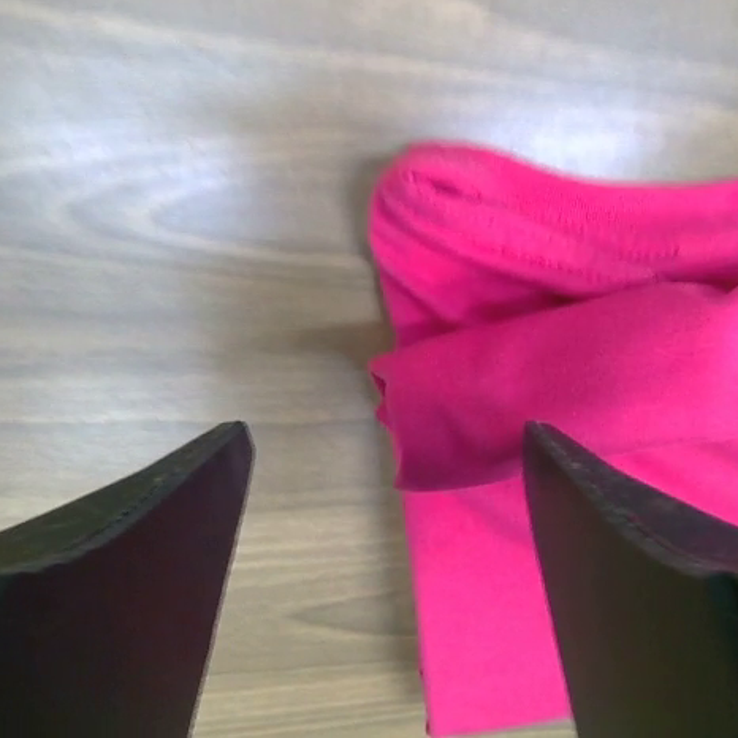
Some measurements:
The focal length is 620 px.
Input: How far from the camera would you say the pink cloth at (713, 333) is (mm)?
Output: 178 mm
